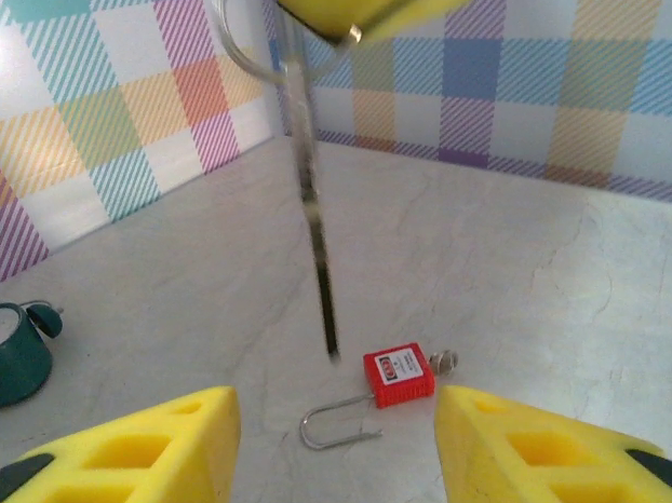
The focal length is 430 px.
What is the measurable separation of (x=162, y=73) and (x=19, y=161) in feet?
0.751

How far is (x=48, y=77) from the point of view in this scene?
19.60 inches

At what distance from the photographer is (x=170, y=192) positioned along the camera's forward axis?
0.661 meters

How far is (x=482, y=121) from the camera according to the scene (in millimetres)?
678

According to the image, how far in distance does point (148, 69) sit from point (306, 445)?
553 mm

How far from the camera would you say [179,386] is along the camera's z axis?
0.349 m

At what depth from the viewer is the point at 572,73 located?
0.575 m

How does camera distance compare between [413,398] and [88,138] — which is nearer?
[413,398]

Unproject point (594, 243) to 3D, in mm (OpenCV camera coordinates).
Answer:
(279, -9, 455)

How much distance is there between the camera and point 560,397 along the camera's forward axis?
0.309 m

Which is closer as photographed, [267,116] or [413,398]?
[413,398]

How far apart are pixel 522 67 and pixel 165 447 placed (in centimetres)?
68.3

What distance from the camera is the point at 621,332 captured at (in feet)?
1.156

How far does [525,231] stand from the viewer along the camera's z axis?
1.596 feet

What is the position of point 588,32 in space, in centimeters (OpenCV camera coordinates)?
(32.5, -28.2, 54.2)

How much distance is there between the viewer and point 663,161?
563mm

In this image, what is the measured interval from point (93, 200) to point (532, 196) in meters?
0.587

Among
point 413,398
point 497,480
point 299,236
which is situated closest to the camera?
point 497,480

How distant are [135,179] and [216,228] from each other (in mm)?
169

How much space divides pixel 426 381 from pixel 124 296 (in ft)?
1.087

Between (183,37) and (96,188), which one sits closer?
(96,188)

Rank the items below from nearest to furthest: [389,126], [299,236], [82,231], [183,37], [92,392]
[92,392]
[299,236]
[82,231]
[183,37]
[389,126]

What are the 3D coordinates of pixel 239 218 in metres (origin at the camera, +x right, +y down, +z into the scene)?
(-0.131, -0.045, 0.573)
